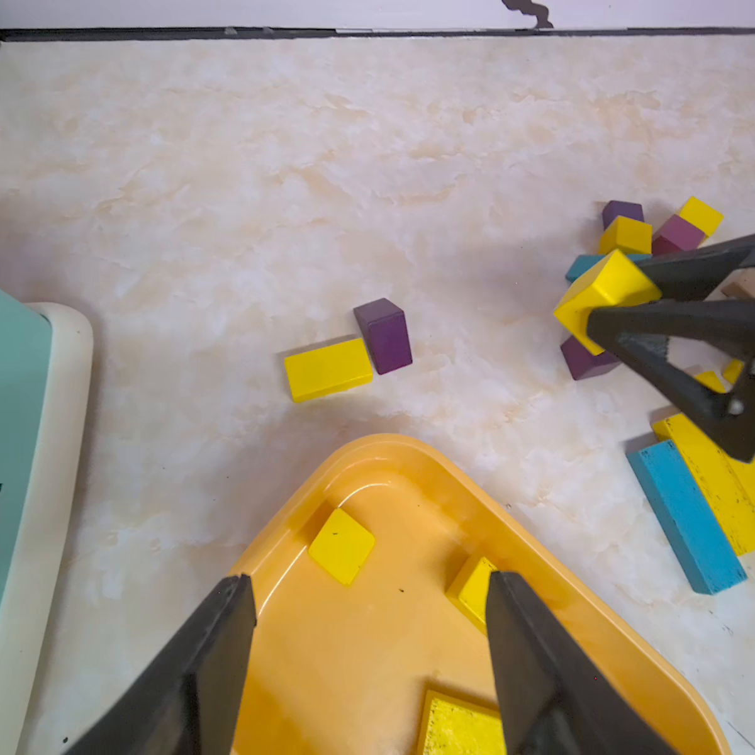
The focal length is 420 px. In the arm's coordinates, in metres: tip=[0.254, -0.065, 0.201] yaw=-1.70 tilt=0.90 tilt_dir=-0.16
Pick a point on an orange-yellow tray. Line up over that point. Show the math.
Orange-yellow tray: at (351, 648)
Going straight down, the gripper lands at: (356, 581)
Gap right in the image ≈ -0.003 m
Gap up in the image ≈ -0.035 m
Image right, in the arm's axes = (cos(yaw), sin(yaw)) = (cos(-1.70), sin(-1.70)) = (-0.129, -0.992)
Image up, in the arm's axes = (-sin(yaw), cos(yaw)) = (0.992, -0.129)
Move = gap right × image right + gap up × image up = -0.003 × (-0.129, -0.992) + (-0.035) × (0.992, -0.129) = (-0.034, 0.007) m
Target = tip + move = (0.254, -0.065) + (-0.034, 0.007) = (0.220, -0.058) m
Length of the move = √((-0.034)² + 0.007²) = 0.035 m
Already lined up (within 0.02 m)? 0.035 ≥ 0.02, so no
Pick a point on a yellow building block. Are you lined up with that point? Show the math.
Yellow building block: at (343, 543)
Going straight down, the gripper lands at: (356, 581)
Gap right in the image ≈ -0.009 m
Gap up in the image ≈ 0.019 m
Image right, in the arm's axes = (cos(yaw), sin(yaw)) = (cos(-1.70), sin(-1.70)) = (-0.129, -0.992)
Image up, in the arm's axes = (-sin(yaw), cos(yaw)) = (0.992, -0.129)
Move = gap right × image right + gap up × image up = -0.009 × (-0.129, -0.992) + 0.019 × (0.992, -0.129) = (0.020, 0.006) m
Target = tip + move = (0.254, -0.065) + (0.020, 0.006) = (0.274, -0.059) m
Length of the move = √(0.020² + 0.006²) = 0.021 m
Lined up (within 0.02 m)? 0.021 ≥ 0.02, so no
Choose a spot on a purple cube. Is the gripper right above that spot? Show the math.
Purple cube: at (380, 318)
Going straight down, the gripper lands at: (356, 581)
Gap right in the image ≈ 0.016 m
Gap up in the image ≈ 0.160 m
Image right, in the arm's axes = (cos(yaw), sin(yaw)) = (cos(-1.70), sin(-1.70)) = (-0.129, -0.992)
Image up, in the arm's axes = (-sin(yaw), cos(yaw)) = (0.992, -0.129)
Move = gap right × image right + gap up × image up = 0.016 × (-0.129, -0.992) + 0.160 × (0.992, -0.129) = (0.157, -0.037) m
Target = tip + move = (0.254, -0.065) + (0.157, -0.037) = (0.411, -0.102) m
Length of the move = √(0.157² + (-0.037)²) = 0.161 m
Lined up (within 0.02 m)? 0.161 ≥ 0.02, so no
